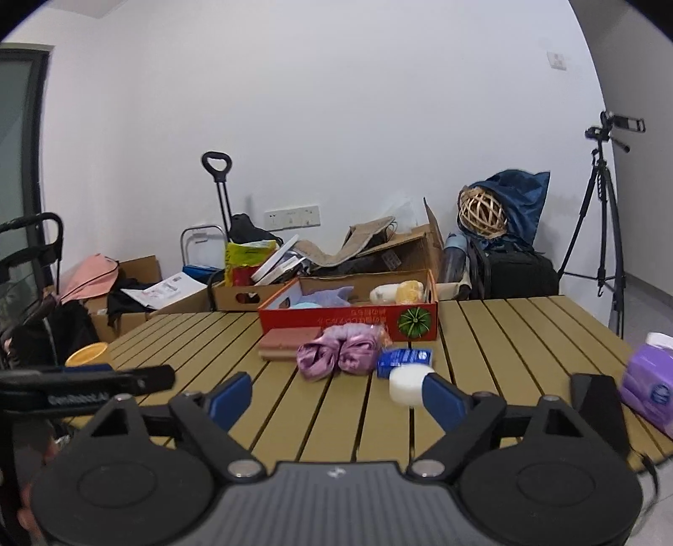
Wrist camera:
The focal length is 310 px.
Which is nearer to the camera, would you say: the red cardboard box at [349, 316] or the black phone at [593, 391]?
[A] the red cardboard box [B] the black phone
[B]
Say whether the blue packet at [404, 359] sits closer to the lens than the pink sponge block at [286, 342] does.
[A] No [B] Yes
[B]
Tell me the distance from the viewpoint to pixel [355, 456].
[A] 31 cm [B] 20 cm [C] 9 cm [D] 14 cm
[A]
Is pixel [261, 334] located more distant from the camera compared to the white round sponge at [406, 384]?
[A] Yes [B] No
[A]
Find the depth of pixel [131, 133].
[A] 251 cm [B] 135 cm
[B]
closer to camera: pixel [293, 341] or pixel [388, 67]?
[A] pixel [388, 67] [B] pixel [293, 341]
[B]
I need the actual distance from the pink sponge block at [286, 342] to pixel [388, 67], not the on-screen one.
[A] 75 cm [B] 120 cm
[B]
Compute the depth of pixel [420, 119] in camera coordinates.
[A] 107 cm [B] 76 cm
[A]
